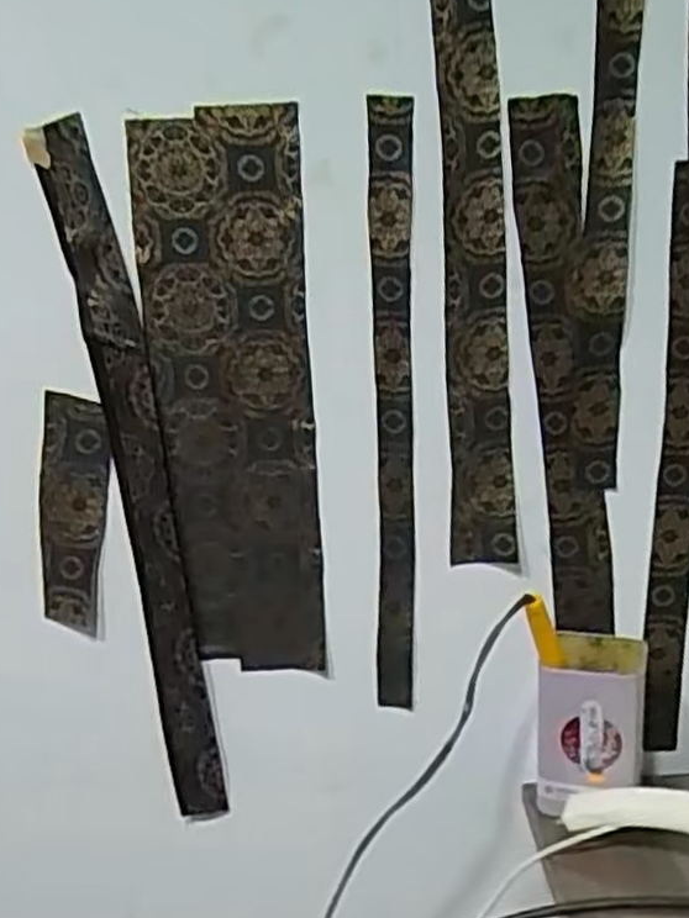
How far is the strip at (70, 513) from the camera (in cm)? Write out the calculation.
Edge pixels: (80, 397), (64, 627)
True span ≈ 16.6 cm
Apparent span = sqrt((80 - 64)^2 + (627 - 397)^2) = 231 px
Focal length ≈ 920 px
Distance = focal length * true span / apparent span = 920 * 16.6 / 231 = 66.1 cm
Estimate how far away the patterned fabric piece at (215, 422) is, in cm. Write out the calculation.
Edge pixels: (215, 108), (247, 671)
True span ≈ 40.2 cm
Apparent span = sqrt((247 - 215)^2 + (671 - 108)^2) = 564 px
Distance = focal length * true span / apparent span = 920 * 40.2 / 564 = 65.6 cm
